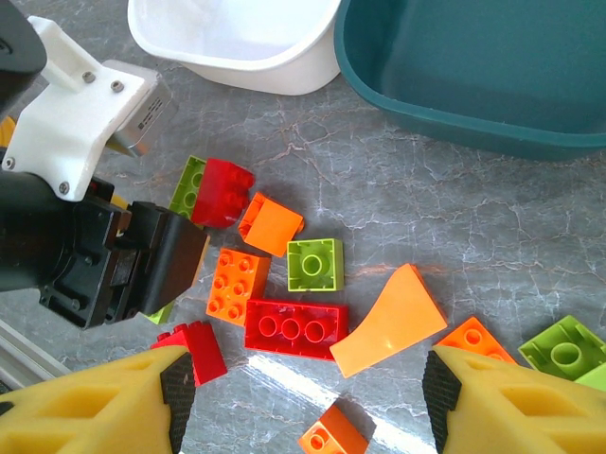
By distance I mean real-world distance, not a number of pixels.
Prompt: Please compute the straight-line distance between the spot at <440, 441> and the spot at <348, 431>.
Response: Approximately 15.7 centimetres.

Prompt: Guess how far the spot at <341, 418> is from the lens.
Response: Approximately 22.7 centimetres.

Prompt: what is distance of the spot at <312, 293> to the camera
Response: Approximately 25.0 centimetres.

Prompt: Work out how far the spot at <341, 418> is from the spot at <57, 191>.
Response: Approximately 19.9 centimetres.

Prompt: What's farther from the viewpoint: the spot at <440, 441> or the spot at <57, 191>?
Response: The spot at <57, 191>.

